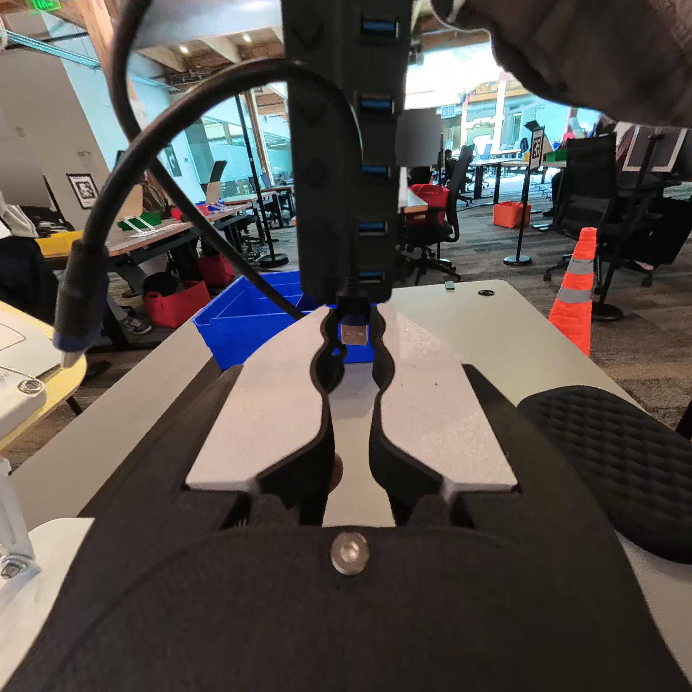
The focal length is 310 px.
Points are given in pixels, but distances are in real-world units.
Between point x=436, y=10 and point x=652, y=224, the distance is 289.3 cm.
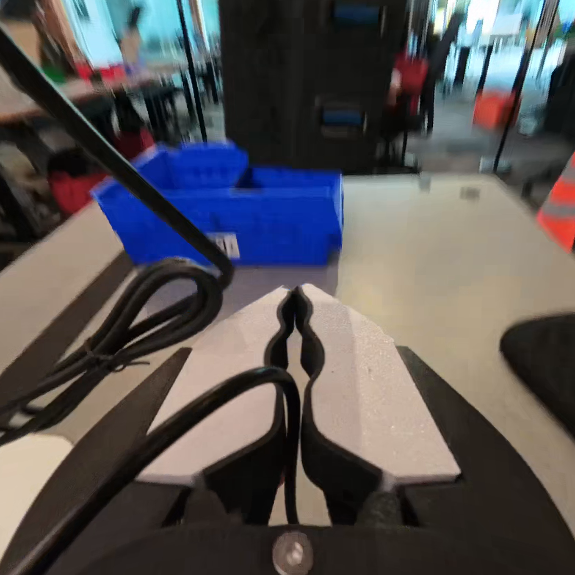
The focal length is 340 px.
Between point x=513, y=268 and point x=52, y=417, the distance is 47.3 cm.
